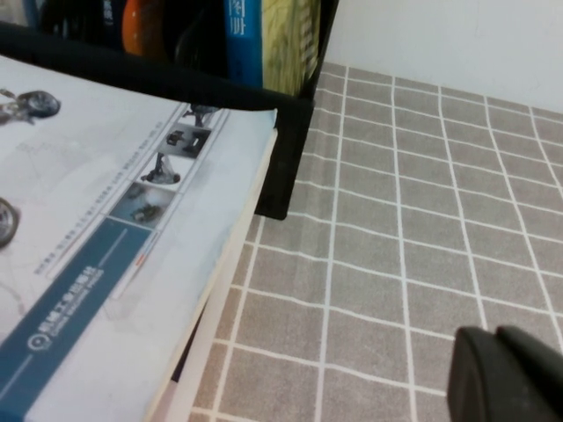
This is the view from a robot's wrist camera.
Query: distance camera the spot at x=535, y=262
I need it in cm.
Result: Roughly 38.9 centimetres.
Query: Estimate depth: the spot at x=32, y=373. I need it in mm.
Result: 174 millimetres from the camera.
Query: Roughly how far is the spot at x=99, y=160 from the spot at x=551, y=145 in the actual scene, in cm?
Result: It's about 44.5 centimetres.
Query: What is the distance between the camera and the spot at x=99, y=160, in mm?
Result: I'd estimate 260 millimetres.
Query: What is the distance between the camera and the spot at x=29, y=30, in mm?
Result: 308 millimetres from the camera.
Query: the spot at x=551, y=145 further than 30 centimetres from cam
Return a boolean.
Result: true
